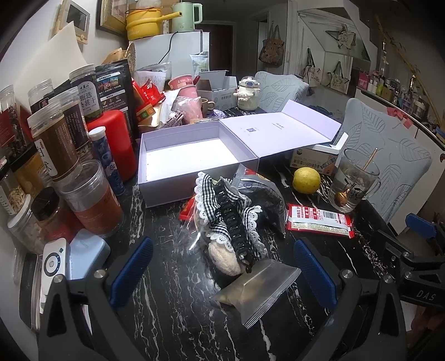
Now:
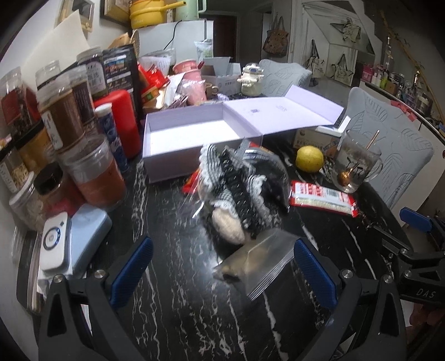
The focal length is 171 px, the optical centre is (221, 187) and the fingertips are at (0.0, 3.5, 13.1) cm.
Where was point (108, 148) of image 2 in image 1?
[103, 175]
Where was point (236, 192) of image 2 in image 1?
[232, 225]
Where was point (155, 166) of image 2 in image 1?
[150, 191]
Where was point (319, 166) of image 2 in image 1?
[316, 187]
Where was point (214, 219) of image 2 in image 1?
[211, 252]
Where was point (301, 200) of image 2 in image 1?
[298, 224]
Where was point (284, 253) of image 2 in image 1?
[279, 283]
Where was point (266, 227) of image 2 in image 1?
[262, 259]
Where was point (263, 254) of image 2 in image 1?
[259, 285]
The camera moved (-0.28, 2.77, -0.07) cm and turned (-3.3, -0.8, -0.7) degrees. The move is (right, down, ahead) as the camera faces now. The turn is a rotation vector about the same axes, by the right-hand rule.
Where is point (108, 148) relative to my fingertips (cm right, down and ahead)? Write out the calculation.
Match in image 1: (103, 175)
Lens distortion: too large to triangulate
Estimated depth ~ 21.4 cm
Right of the camera ~ -17.1 cm
Down from the camera ~ -6.0 cm
From the fingertips = (right, down, depth) - fingertips = (-17.1, -6.0, 21.4) - (0.0, 3.5, 13.1) = (-17.1, -9.5, 8.3) cm
Would closing now pinch that exact spot? no
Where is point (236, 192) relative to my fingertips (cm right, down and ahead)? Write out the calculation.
Match in image 1: (232, 225)
Lens distortion: small
Corrected for the turn = (232, 225) rotated by (3.3, 0.8, 0.7) degrees = (234, 215)
Disparity in y = 215 - 192 = 23 px
Pixels from centre = 215 - 187 = 28 px
Depth = (focal length * move down - pixels from centre * move ahead) / disparity = (171 * 2.77 - 28 * (-0.07)) / 23 = (473.67 - (-1.96)) / 23 = 475.63 / 23 = 20.7 cm
Right of the camera = (x - centre x) * depth / focal length = (236 - 221) * 20.7 / 171 = 1.8 cm
Down from the camera = (y - centre y) * depth / focal length = (192 - 187) * 20.7 / 171 = 0.6 cm
From the fingertips = (right, down, depth) - fingertips = (1.8, 0.6, 20.7) - (0.0, 3.5, 13.1) = (1.8, -2.9, 7.6) cm
Would closing now pinch that exact spot? no
